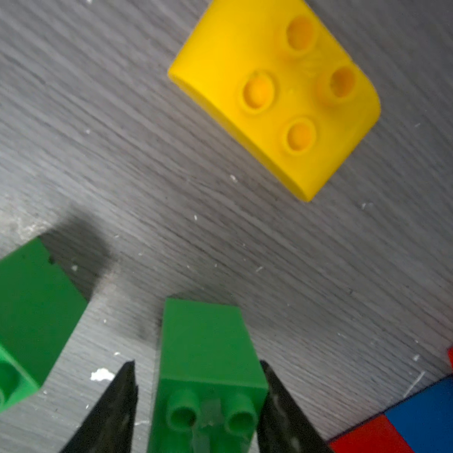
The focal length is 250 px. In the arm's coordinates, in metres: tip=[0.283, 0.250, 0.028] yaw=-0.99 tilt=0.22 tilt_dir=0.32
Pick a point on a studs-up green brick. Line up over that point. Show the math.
Studs-up green brick: at (211, 378)
Where the gripper would land: (202, 373)
Error right in the image ≈ 0.001 m
Error up in the image ≈ 0.020 m
Image right, in the arm's axes = (cos(yaw), sin(yaw)) = (cos(-0.99), sin(-0.99)) = (0.549, -0.836)
Image up, in the arm's axes = (-sin(yaw), cos(yaw)) = (0.836, 0.549)
Move = error right · image right + error up · image up = 0.001 · (0.549, -0.836) + 0.020 · (0.836, 0.549) = (0.017, 0.010) m
New position = tip + move = (0.283, 0.250) + (0.017, 0.010) = (0.300, 0.260) m
Length of the move = √(0.017² + 0.010²) = 0.01972 m
Already lined up (within 0.02 m)? 0.01972 < 0.02, so yes
